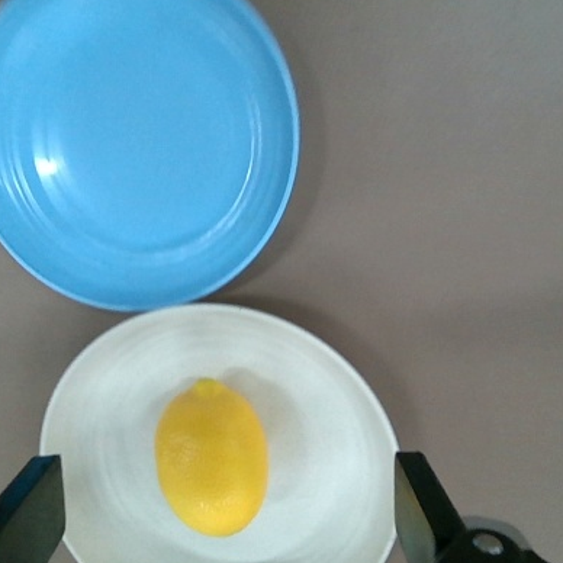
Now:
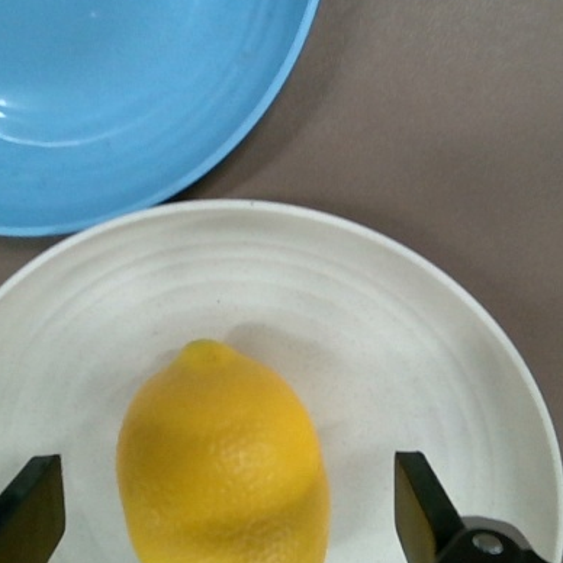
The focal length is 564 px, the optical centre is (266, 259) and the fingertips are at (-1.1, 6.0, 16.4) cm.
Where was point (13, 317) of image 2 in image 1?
[103, 354]
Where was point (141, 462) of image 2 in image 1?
[167, 441]
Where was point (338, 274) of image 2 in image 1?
[291, 347]
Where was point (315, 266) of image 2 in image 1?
[277, 342]
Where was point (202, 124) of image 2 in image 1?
[220, 255]
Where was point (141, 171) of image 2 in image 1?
[183, 278]
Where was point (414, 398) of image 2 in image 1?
[328, 421]
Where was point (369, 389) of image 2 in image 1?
[302, 413]
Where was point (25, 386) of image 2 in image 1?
[104, 391]
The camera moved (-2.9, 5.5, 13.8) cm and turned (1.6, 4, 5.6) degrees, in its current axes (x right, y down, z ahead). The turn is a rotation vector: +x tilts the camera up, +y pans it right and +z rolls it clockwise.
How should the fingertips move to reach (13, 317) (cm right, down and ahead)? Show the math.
Match in image 1: (103, 354)
Lens distortion: small
With the camera's turn undone = (103, 354) rotated by (-1.6, -4, -5.6) degrees = (70, 390)
Parallax in y = 390 - 317 = 73 px
Pixels from centre = 390 - 259 = 131 px
Depth = (focal length · move down - pixels from centre · move ahead) / parallax = (564 · 5.5 - 131 · 13.8) / 73 = (3102 - 1807.8) / 73 = 1294.2 / 73 = 17.7 cm
Right of the camera = (x - centre x) · depth / focal length = (13 - 266) · 17.7 / 564 = -7.9 cm
Down from the camera = (y - centre y) · depth / focal length = (317 - 259) · 17.7 / 564 = 1.8 cm
Offset = (right, down, depth) - fingertips = (-7.9, 1.8, 17.7) - (-1.1, 6.0, 16.4) = (-6.8, -4.2, 1.3) cm
Would the fingertips close on that exact spot? no
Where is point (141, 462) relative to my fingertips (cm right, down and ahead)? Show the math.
Match in image 1: (167, 441)
Lens distortion: small
With the camera's turn undone = (167, 441) rotated by (-1.6, -4, -5.6) degrees = (144, 472)
Parallax in y = 472 - 462 = 10 px
Pixels from centre = 472 - 259 = 213 px
Depth = (focal length · move down - pixels from centre · move ahead) / parallax = (564 · 5.5 - 213 · 13.8) / 10 = (3102 - 2939.4) / 10 = 162.6 / 10 = 16.3 cm
Right of the camera = (x - centre x) · depth / focal length = (141 - 266) · 16.3 / 564 = -3.6 cm
Down from the camera = (y - centre y) · depth / focal length = (462 - 259) · 16.3 / 564 = 5.9 cm
Offset = (right, down, depth) - fingertips = (-3.6, 5.9, 16.3) - (-1.1, 6.0, 16.4) = (-2.5, -0.1, -0.1) cm
Would the fingertips close on that exact spot? maybe
